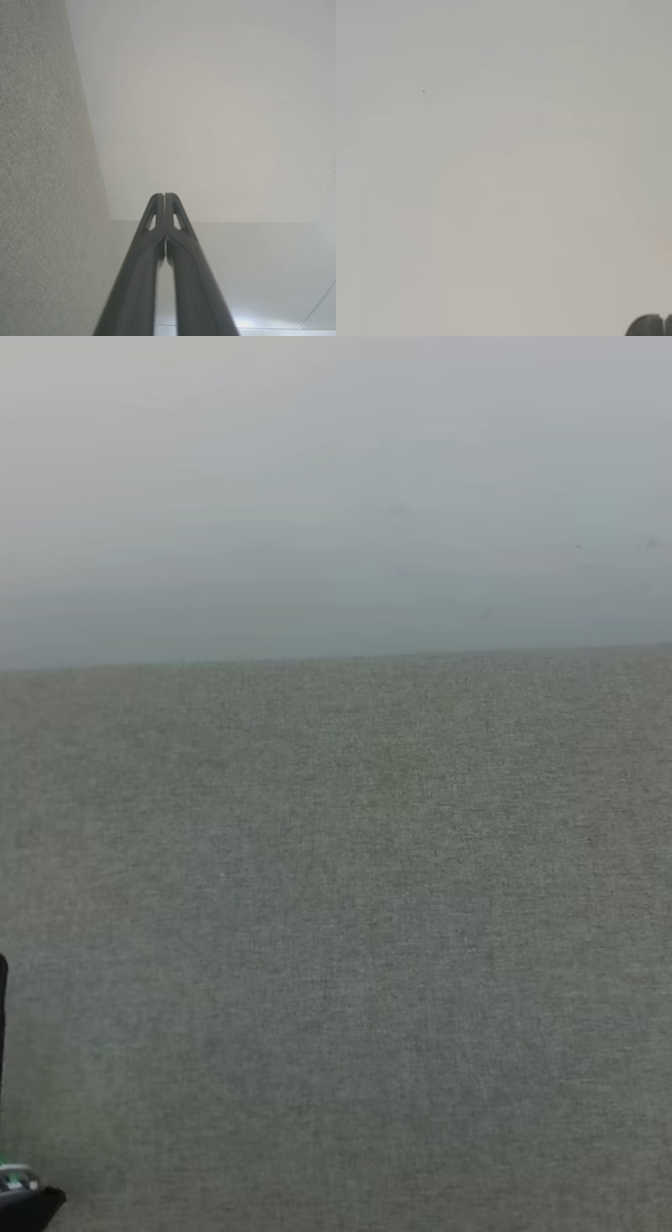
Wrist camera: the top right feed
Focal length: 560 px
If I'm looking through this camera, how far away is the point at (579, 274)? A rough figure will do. 0.66 m
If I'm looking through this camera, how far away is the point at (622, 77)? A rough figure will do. 0.58 m
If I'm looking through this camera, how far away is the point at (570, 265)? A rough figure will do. 0.66 m
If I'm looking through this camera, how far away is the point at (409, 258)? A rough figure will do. 0.69 m
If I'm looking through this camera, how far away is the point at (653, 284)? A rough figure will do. 0.65 m
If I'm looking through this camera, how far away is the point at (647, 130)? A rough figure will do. 0.59 m
